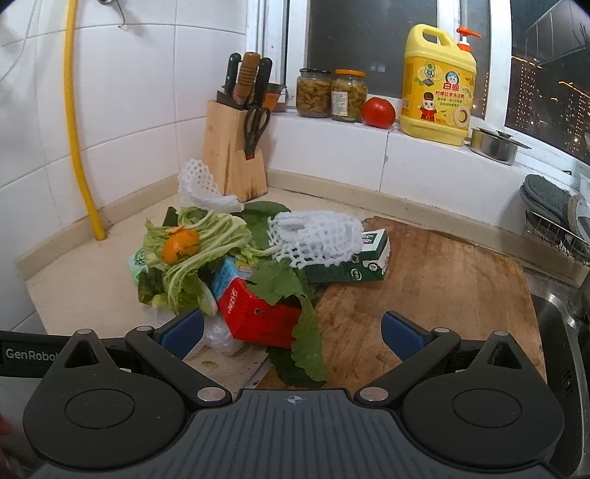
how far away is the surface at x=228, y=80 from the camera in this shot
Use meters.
Roughly 0.484 m.
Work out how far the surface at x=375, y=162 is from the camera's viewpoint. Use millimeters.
The surface at x=375, y=162 sits about 528 mm away.
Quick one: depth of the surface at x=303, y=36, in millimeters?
Roughly 556 mm.
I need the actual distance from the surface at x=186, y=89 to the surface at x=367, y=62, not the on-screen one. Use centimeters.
Roughly 44.2 cm in a straight line.
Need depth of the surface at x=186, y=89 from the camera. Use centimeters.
That's 54.5 cm.
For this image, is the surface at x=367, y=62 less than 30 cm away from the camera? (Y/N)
N
